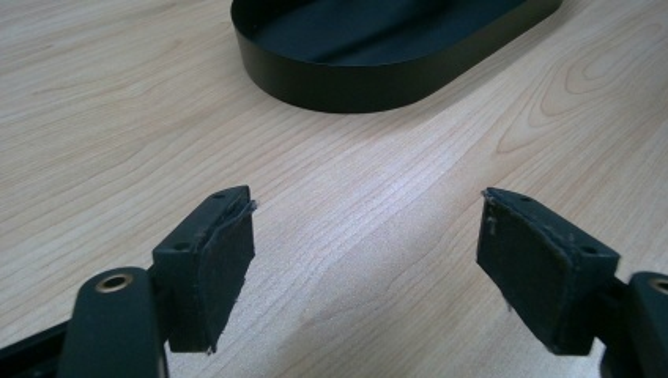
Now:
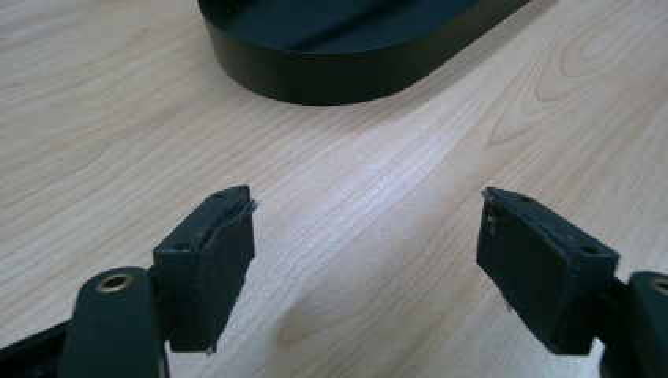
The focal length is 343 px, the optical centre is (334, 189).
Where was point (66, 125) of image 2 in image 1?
[108, 124]
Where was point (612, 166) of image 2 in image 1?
[611, 176]
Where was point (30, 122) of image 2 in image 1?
[76, 120]
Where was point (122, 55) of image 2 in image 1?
[157, 63]
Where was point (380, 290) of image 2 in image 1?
[393, 280]
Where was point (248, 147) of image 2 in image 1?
[273, 148]
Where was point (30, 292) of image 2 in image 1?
[78, 269]
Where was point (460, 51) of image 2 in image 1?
[471, 67]
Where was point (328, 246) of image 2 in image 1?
[346, 239]
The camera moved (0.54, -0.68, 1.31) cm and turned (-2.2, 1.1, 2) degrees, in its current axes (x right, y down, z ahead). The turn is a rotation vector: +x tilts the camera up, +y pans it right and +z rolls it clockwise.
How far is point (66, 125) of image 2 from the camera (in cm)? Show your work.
Same point in image 1: (108, 124)
Lens distortion: small
Corrected for the turn = (108, 124) rotated by (2.2, -1.1, -2) degrees = (94, 118)
Parallax in x = 94 − 66 = 28 px
Pixels from centre = 94 − 334 = -240 px
Depth = (focal length × move right − pixels from centre × move ahead) / parallax = (343 × 0.54 − (-240) × 1.31) / 28 = (185.22 − (-314.4)) / 28 = 499.62 / 28 = 17.8 cm
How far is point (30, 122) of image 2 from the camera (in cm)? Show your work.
Same point in image 1: (76, 120)
Lens distortion: small
Corrected for the turn = (76, 120) rotated by (2.2, -1.1, -2) degrees = (61, 114)
Parallax in x = 61 − 30 = 31 px
Pixels from centre = 61 − 334 = -273 px
Depth = (focal length × move right − pixels from centre × move ahead) / parallax = (343 × 0.54 − (-273) × 1.31) / 31 = (185.22 − (-357.63)) / 31 = 542.85 / 31 = 17.5 cm
